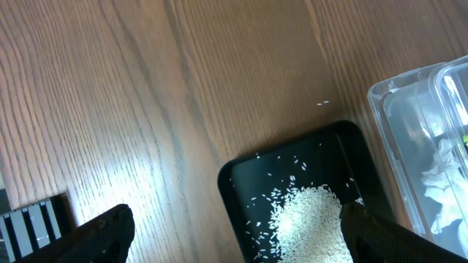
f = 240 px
Query: Say how far the tool tip is from the black tray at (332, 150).
(A) 26.2 cm
(B) 192.5 cm
(C) 99.0 cm
(D) 50.9 cm
Result: (A)
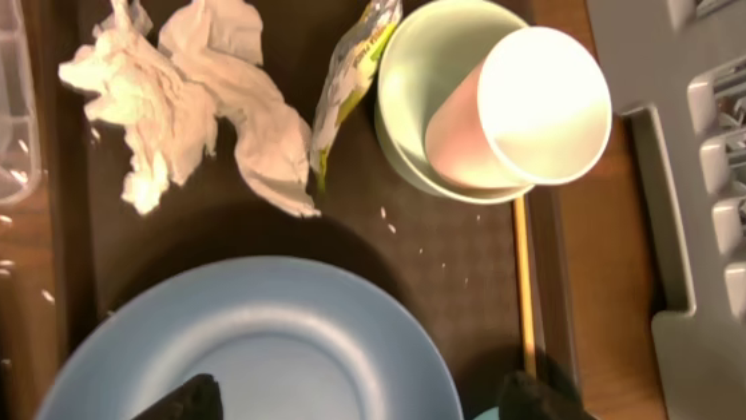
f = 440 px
Query: Say how far the tool tip is from the green bowl at (451, 32).
(A) 24.0 cm
(B) 100.0 cm
(C) 49.0 cm
Result: (A)
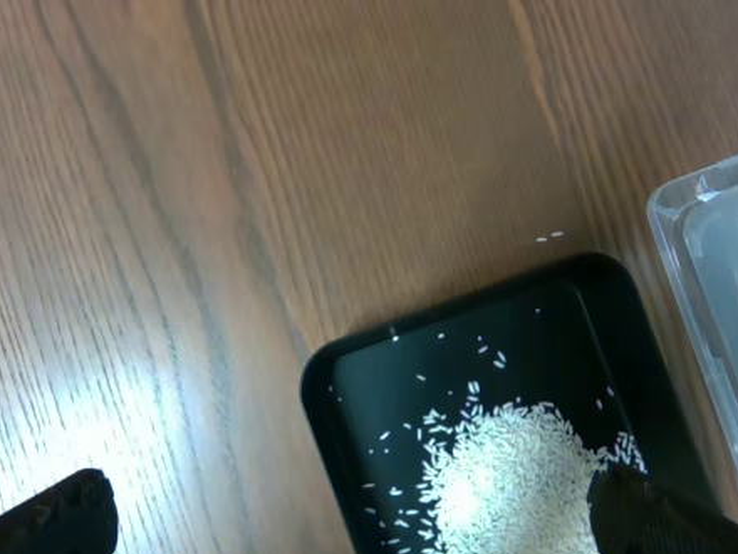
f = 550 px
Query: Say how far the tool tip is from the black tray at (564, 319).
(A) 12.0 cm
(B) 26.2 cm
Result: (B)
